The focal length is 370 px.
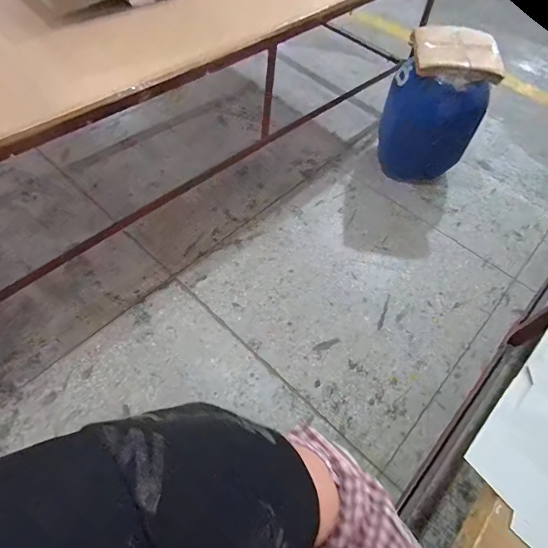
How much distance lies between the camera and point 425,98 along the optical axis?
4.886ft

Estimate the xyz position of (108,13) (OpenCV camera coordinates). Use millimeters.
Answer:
(-512, -810, 1145)

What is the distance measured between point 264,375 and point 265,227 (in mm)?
640

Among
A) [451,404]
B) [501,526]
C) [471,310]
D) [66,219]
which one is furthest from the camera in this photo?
[66,219]

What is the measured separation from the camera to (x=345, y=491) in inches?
11.88

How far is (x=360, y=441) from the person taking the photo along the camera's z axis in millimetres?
1162

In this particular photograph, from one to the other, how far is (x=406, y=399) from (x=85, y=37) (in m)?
1.57

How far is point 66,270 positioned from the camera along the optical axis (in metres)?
1.40

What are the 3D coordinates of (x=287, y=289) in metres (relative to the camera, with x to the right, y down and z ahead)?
(0.052, 0.060, 1.458)

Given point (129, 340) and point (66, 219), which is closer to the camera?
point (129, 340)

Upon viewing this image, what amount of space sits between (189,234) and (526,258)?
1407 mm

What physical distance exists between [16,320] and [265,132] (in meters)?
1.14

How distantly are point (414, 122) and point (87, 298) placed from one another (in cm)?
149.6

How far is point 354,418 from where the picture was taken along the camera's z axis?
3.947 ft

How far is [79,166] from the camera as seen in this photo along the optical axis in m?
1.71

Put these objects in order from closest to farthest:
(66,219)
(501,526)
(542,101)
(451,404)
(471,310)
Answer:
(501,526), (451,404), (471,310), (66,219), (542,101)

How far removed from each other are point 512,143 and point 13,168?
2.40m

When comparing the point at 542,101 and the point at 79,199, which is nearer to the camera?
the point at 79,199

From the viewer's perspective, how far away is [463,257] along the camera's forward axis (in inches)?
61.14

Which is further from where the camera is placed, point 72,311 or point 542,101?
point 542,101

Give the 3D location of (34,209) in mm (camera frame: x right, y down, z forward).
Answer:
(-1036, -280, 1597)

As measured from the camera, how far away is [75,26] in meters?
1.14

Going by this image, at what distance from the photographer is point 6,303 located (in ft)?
4.18
